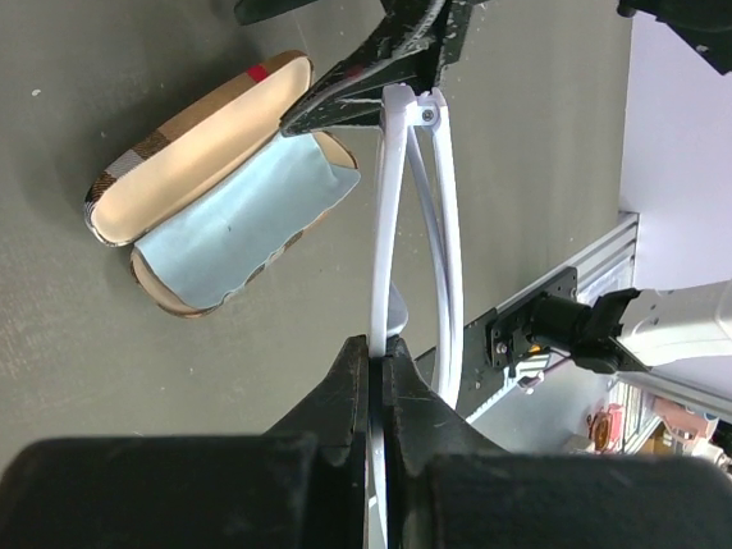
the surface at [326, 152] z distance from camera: 13.7 in
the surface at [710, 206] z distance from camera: 28.4 in
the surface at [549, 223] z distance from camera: 24.6 in
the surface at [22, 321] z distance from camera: 10.6 in
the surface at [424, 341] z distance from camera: 19.9 in
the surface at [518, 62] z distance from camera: 20.1 in
